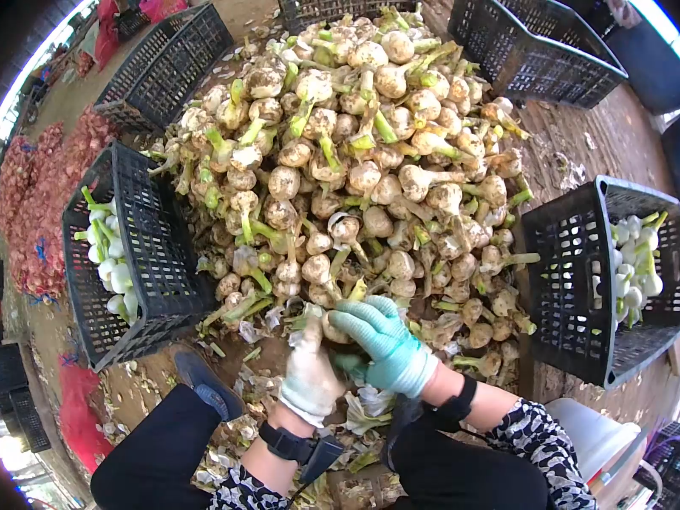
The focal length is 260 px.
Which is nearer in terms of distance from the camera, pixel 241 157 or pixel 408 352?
pixel 408 352

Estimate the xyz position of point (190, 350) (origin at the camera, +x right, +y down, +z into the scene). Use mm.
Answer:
(-362, 222, 523)

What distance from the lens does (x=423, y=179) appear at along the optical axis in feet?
1.233

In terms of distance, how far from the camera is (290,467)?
24.2 centimetres

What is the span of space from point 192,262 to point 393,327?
1.608ft

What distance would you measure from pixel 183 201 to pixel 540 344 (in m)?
0.859

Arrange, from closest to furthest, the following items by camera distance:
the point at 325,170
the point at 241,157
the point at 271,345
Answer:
the point at 241,157
the point at 325,170
the point at 271,345

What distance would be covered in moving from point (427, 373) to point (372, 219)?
10.61 inches

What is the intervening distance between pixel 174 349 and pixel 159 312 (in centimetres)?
25.3

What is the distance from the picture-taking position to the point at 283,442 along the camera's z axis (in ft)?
0.796

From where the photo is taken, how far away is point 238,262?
0.487 meters

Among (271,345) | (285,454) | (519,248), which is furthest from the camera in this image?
(271,345)

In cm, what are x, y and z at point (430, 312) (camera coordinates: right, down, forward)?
(18.6, 11.7, 50.9)

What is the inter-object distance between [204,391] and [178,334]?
170 mm

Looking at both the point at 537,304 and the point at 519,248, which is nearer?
the point at 537,304

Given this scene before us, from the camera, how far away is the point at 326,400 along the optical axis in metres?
0.284

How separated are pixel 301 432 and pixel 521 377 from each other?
487 mm

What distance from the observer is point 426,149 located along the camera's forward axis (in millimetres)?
378

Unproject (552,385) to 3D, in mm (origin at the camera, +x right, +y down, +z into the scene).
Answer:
(469, 286, 380)

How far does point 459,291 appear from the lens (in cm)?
47.1

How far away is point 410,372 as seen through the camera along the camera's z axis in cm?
27.5

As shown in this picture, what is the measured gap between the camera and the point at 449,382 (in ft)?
0.879

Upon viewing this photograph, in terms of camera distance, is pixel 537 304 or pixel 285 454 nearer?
pixel 285 454
